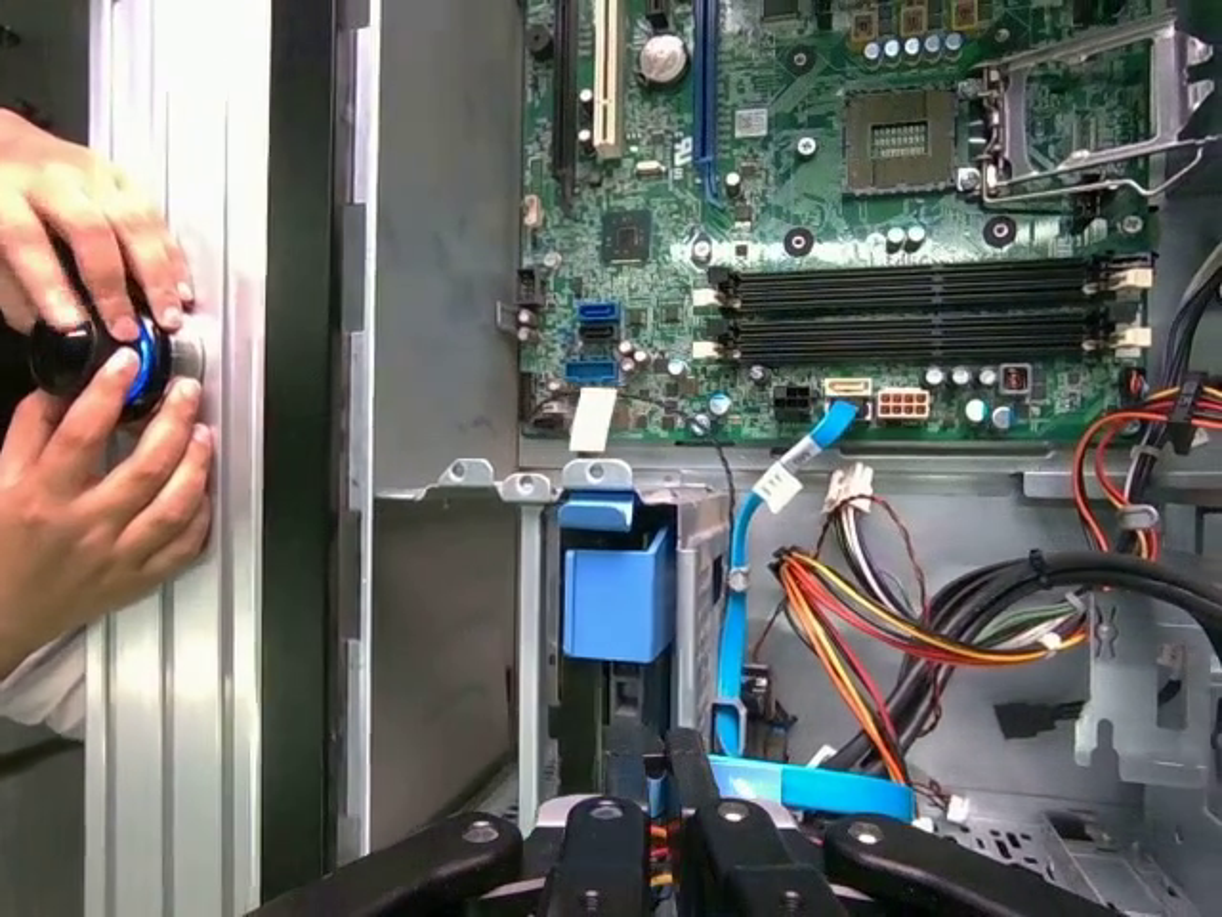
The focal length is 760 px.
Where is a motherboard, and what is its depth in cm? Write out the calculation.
Position in the image: (795, 205)
Edges: (524, 223), (1154, 223)
Span in pixels = 1154 − 524 = 630 px
Real span ≈ 24.3 cm
Depth = focal length × real span ÷ span in pixels = 760 × 24.3 ÷ 630 = 29.3 cm
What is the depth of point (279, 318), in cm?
18.5
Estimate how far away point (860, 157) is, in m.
0.30
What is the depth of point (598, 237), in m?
0.33
